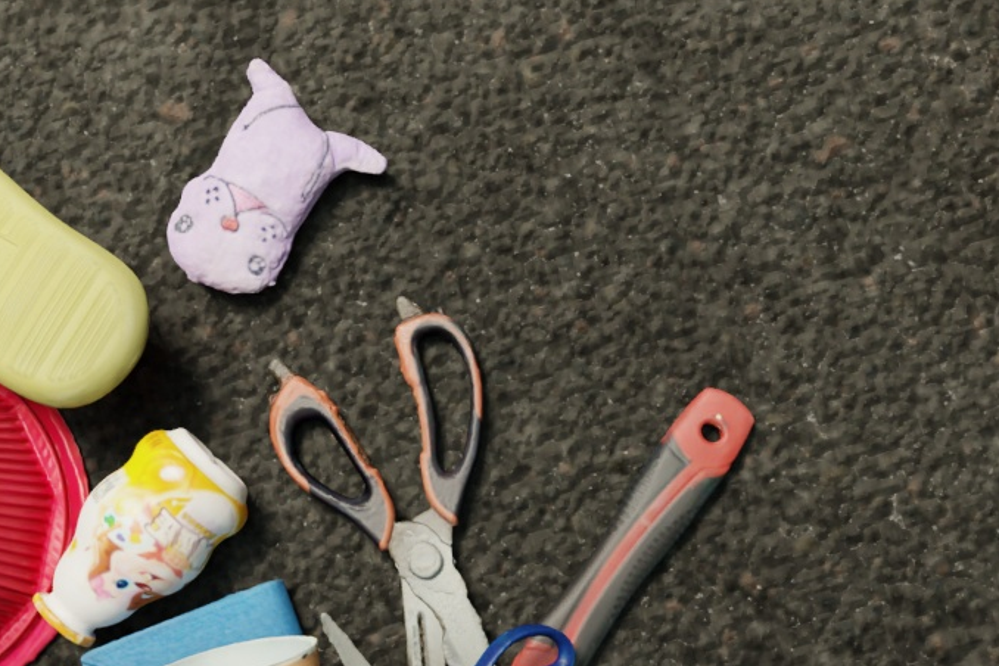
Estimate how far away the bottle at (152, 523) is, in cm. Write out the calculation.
Endpoints: (217, 457), (51, 627)
Real span ≈ 11.2 cm
Span in pixels = √((217 − 51)² + (627 − 457)²) = 238 px
Focal length ≈ 1350 px
Distance from the camera = focal length × real span / span in pixels = 1350 × 11.2 / 238 = 63.5 cm
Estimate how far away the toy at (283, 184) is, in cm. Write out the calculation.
Endpoints: (313, 122), (188, 278)
Real span ≈ 9.8 cm
Span in pixels = √((313 − 188)² + (278 − 122)²) = 200 px
Distance from the camera = focal length × real span / span in pixels = 1350 × 9.8 / 200 = 66.2 cm
